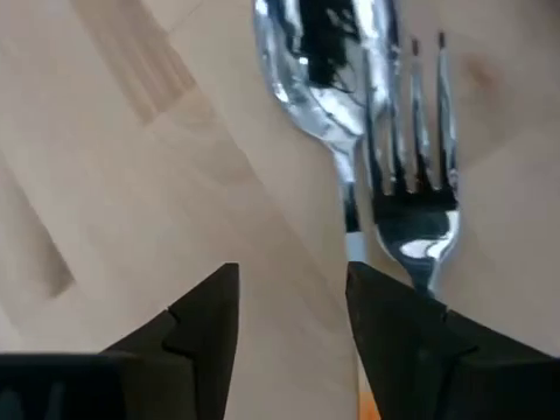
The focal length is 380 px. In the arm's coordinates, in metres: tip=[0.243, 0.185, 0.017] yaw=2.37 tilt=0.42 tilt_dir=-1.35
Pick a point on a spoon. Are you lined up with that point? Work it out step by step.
Spoon: pixel (321, 47)
Going straight down, the gripper lands at: (305, 261)
Gap right in the image ≈ 0.004 m
Gap up in the image ≈ 0.066 m
Image right, in the arm's axes = (cos(yaw), sin(yaw)) = (cos(2.37), sin(2.37)) = (-0.717, 0.697)
Image up, in the arm's axes = (-sin(yaw), cos(yaw)) = (-0.697, -0.717)
Move = gap right · image right + gap up · image up = 0.004 · (-0.717, 0.697) + 0.066 · (-0.697, -0.717) = (-0.049, -0.045) m
New position = tip + move = (0.243, 0.185) + (-0.049, -0.045) = (0.194, 0.140) m
Distance to move = √((-0.049)² + (-0.045)²) = 0.067 m
Lined up (within 0.02 m)? 0.067 ≥ 0.02, so no
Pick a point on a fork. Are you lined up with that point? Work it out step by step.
Fork: pixel (415, 215)
Going straight down, the gripper lands at: (305, 261)
Gap right in the image ≈ 0.033 m
Gap up in the image ≈ 0.018 m
Image right, in the arm's axes = (cos(yaw), sin(yaw)) = (cos(2.37), sin(2.37)) = (-0.717, 0.697)
Image up, in the arm's axes = (-sin(yaw), cos(yaw)) = (-0.697, -0.717)
Move = gap right · image right + gap up · image up = 0.033 · (-0.717, 0.697) + 0.018 · (-0.697, -0.717) = (-0.036, 0.010) m
New position = tip + move = (0.243, 0.185) + (-0.036, 0.010) = (0.207, 0.195) m
Distance to move = √((-0.036)² + 0.010²) = 0.037 m
Lined up (within 0.02 m)? 0.037 ≥ 0.02, so no
